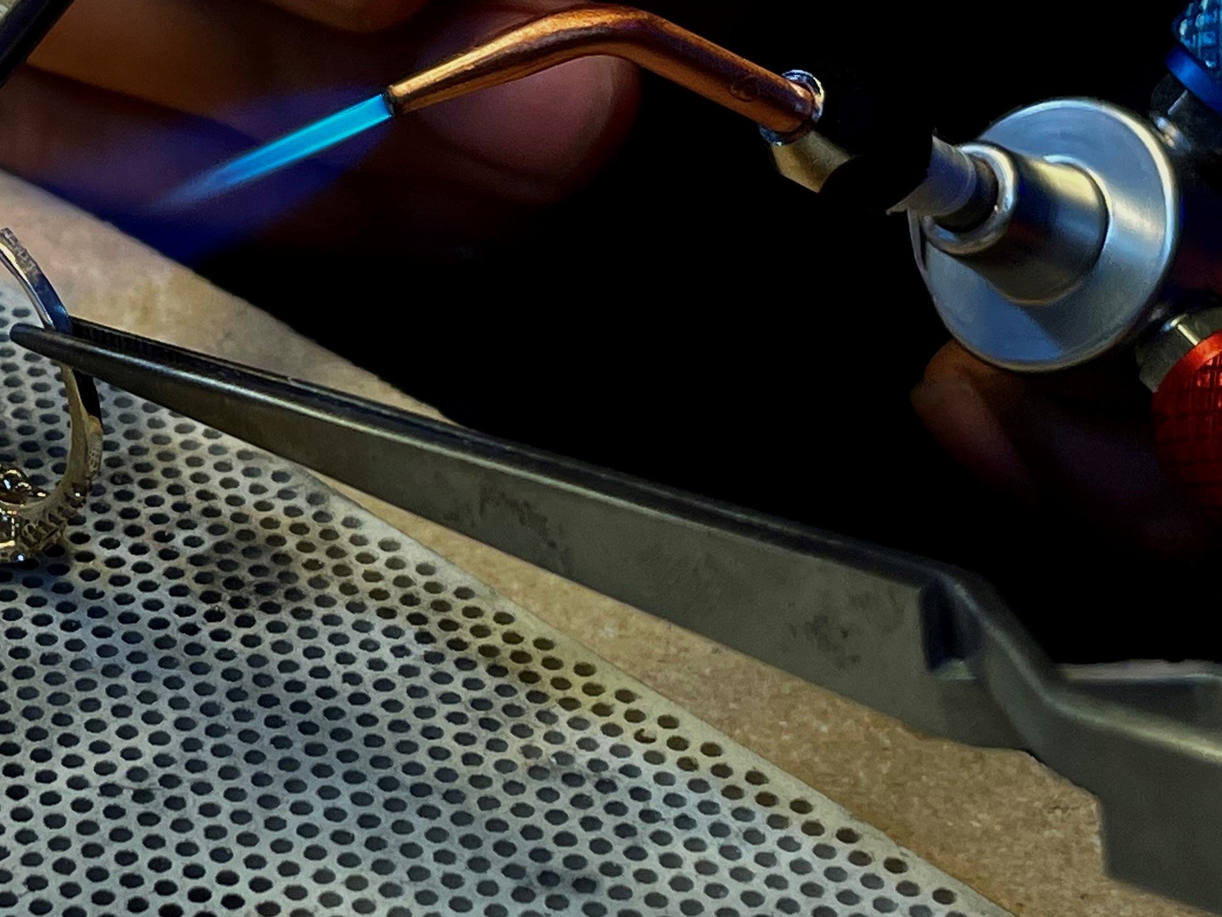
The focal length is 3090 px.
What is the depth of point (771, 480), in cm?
24.6
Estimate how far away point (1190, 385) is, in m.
0.192
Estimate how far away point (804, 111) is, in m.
0.188
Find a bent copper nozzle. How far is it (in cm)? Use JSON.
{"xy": [626, 45], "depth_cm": 19.1}
